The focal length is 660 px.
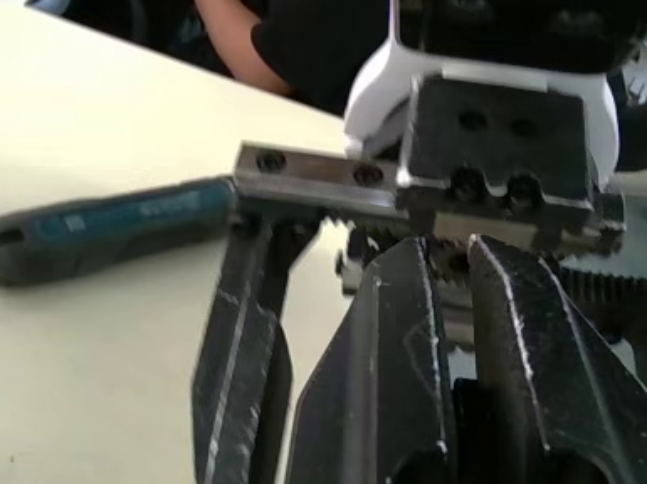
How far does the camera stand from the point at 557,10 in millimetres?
95

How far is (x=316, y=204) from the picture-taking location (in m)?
0.129

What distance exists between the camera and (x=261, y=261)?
0.404ft

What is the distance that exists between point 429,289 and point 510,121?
59 mm

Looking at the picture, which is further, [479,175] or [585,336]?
[479,175]

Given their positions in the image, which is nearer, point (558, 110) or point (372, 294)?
point (372, 294)

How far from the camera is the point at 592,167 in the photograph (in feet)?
0.389

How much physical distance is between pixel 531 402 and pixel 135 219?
32.3cm

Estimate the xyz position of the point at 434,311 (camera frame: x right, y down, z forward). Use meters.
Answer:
(0.012, 0.007, 0.070)

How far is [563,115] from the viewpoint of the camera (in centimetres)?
12.0

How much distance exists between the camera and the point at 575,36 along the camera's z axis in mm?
101

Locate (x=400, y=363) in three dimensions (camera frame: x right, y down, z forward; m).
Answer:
(0.007, 0.012, 0.063)

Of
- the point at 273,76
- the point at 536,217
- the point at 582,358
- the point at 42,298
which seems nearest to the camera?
the point at 582,358

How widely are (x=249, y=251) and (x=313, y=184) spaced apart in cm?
1.8

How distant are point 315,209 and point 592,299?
0.190 ft

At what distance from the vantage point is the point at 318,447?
0.200ft

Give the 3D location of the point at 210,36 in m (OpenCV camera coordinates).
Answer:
(-0.155, -0.288, 0.934)

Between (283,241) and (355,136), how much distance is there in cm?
3.4

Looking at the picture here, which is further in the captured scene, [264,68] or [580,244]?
[264,68]

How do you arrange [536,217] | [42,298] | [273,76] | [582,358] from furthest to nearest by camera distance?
[273,76] → [42,298] → [536,217] → [582,358]

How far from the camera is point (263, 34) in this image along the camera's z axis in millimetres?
886

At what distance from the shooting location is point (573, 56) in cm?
10.5
